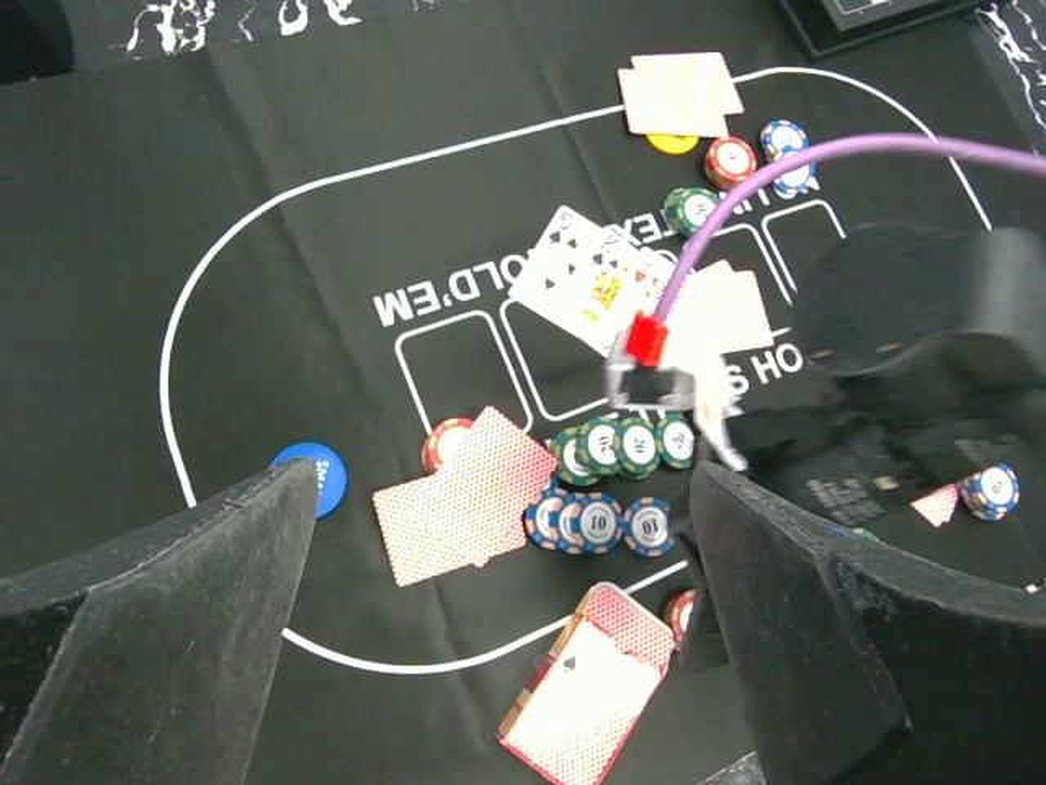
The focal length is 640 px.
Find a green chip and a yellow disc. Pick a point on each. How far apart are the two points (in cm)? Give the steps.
Green chip: at (597, 434), depth ≈ 44.0 cm
Yellow disc: at (674, 146), depth ≈ 51.9 cm
Gap across the image ≈ 24.1 cm
Depth gap = 51.9 - 44.0 = 7.9 cm
Distance = √(gap across the image² + depth gap²) = √(24.1² + 7.9²) = 25.4 cm
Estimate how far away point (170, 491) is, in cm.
39.0
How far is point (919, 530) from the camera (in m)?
0.49
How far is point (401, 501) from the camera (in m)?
0.40
